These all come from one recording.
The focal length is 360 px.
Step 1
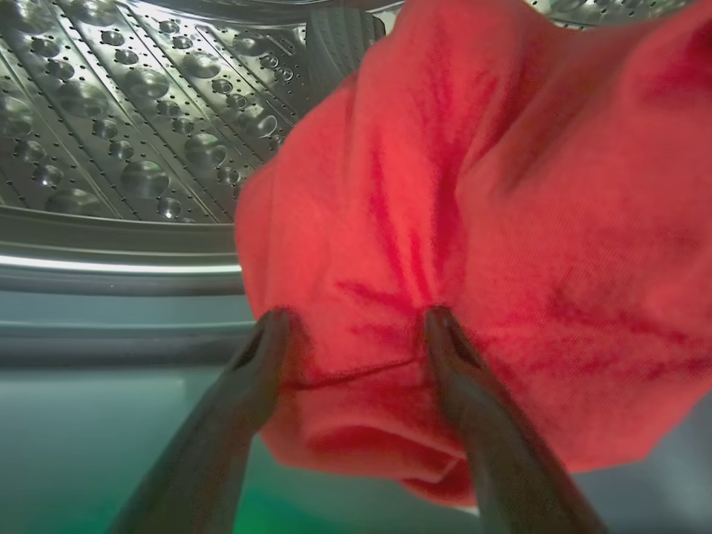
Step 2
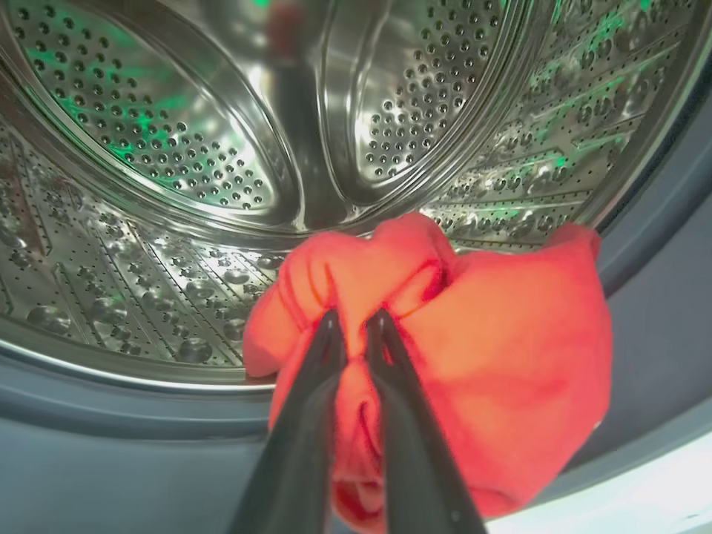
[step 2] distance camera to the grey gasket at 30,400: 17 cm
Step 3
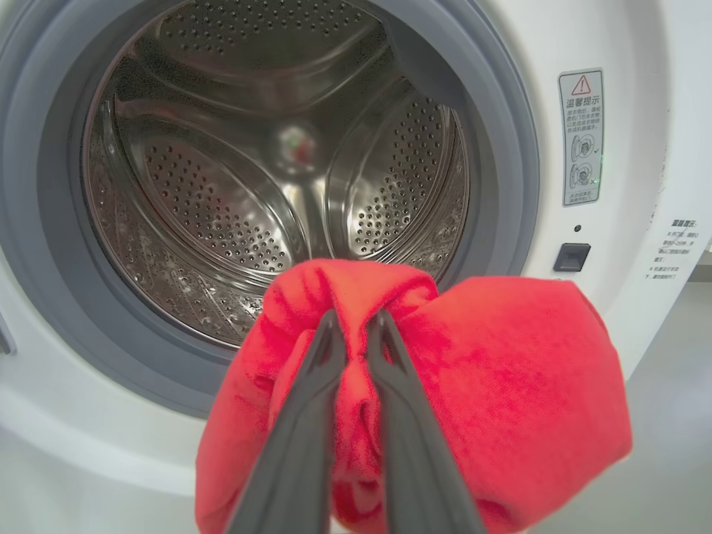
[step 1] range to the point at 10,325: 10 cm
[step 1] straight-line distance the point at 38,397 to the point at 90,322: 2 cm
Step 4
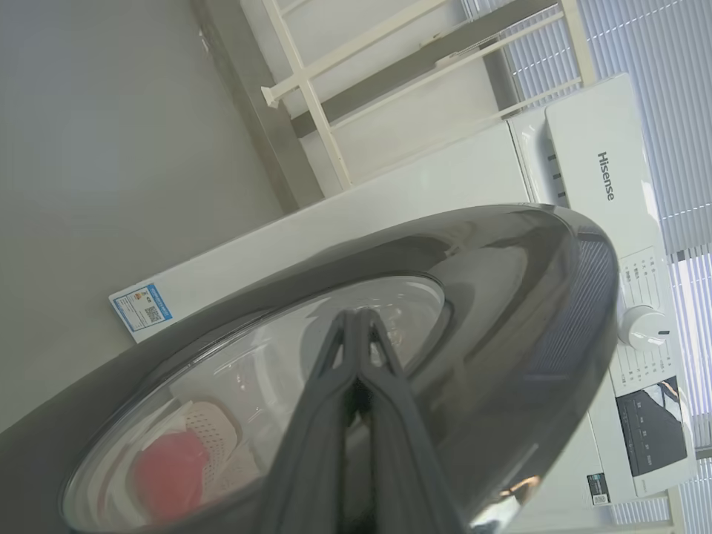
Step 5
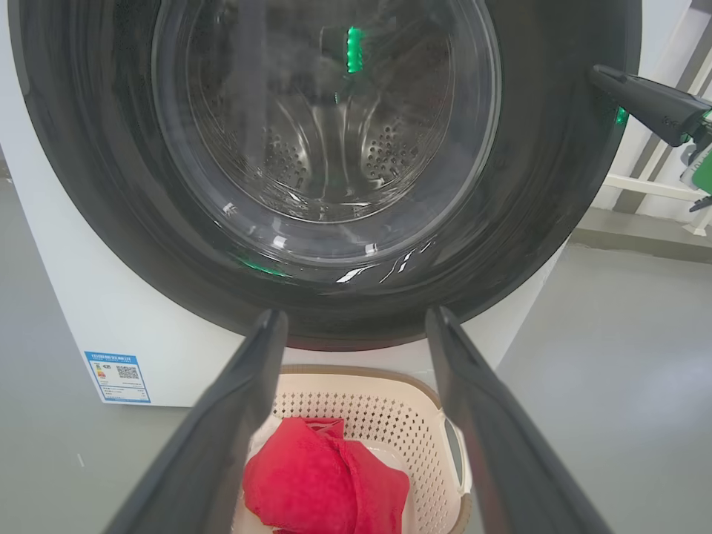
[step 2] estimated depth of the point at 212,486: 15 cm
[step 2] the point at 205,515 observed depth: 14 cm
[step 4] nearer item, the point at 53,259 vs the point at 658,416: the point at 658,416
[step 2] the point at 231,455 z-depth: 16 cm
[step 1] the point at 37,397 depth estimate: 9 cm
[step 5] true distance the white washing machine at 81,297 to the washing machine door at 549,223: 55 cm
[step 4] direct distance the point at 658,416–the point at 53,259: 83 cm
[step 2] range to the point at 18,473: 14 cm
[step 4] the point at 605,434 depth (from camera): 39 cm
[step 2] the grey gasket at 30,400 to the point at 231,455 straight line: 10 cm
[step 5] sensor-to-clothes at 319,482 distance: 41 cm
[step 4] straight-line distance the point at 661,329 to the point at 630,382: 7 cm
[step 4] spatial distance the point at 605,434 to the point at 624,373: 8 cm
